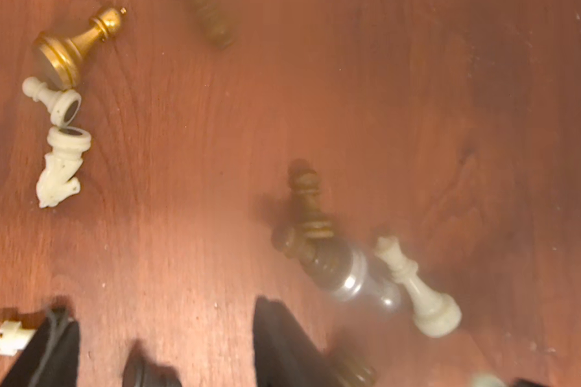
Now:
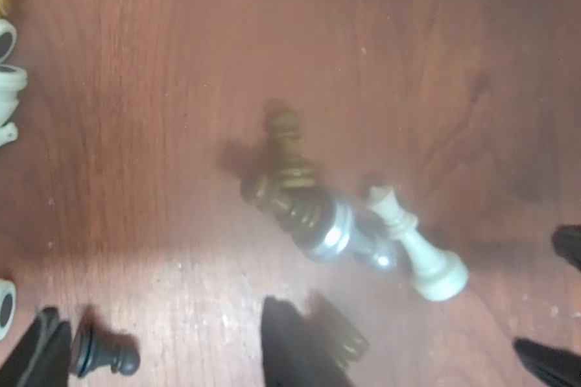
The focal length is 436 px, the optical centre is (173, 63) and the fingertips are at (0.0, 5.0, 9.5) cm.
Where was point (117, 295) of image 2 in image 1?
[161, 330]
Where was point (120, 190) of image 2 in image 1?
[165, 237]
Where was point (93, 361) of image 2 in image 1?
out of view
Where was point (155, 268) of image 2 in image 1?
[194, 306]
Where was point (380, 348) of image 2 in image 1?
[387, 379]
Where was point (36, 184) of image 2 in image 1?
[94, 231]
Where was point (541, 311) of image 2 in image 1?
[521, 347]
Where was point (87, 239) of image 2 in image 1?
[136, 280]
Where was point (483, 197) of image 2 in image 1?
[471, 246]
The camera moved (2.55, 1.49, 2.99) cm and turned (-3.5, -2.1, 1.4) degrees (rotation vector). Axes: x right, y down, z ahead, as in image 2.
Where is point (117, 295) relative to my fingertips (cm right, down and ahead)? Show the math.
In image 1: (161, 330)
Lens distortion: small
With the camera's turn undone = (161, 330) rotated by (3.5, 2.1, -1.4) degrees = (183, 295)
Disparity in x = 183 − 117 = 66 px
Pixels from centre = 183 − 173 = 10 px
Depth = (focal length × move right − pixels from centre × move ahead) ÷ disparity = (436 × 2.55 − 10 × 2.99) ÷ 66 = (1111.8 − 29.9) ÷ 66 = 1081.9 ÷ 66 = 16.4 cm
Right of the camera ≈ -2.1 cm
Down from the camera ≈ 8.2 cm
From the fingertips = (right, down, depth) − fingertips = (-2.1, 8.2, 16.4) − (0.0, 5.0, 9.5) = (-2.1, 3.2, 6.9) cm
Between the fingers? no
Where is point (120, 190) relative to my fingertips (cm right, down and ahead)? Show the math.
In image 1: (165, 237)
Lens distortion: small
With the camera's turn undone = (165, 237) rotated by (3.5, 2.1, -1.4) degrees = (185, 207)
Disparity in x = 185 − 120 = 65 px
Pixels from centre = 185 − 173 = 12 px
Depth = (focal length × move right − pixels from centre × move ahead) ÷ disparity = (436 × 2.55 − 12 × 2.99) ÷ 65 = (1111.8 − 35.88) ÷ 65 = 1075.92 ÷ 65 = 16.6 cm
Right of the camera ≈ -2.0 cm
Down from the camera ≈ 4.5 cm
From the fingertips = (right, down, depth) − fingertips = (-2.0, 4.5, 16.6) − (0.0, 5.0, 9.5) = (-2.0, -0.5, 7.1) cm
Between the fingers? no
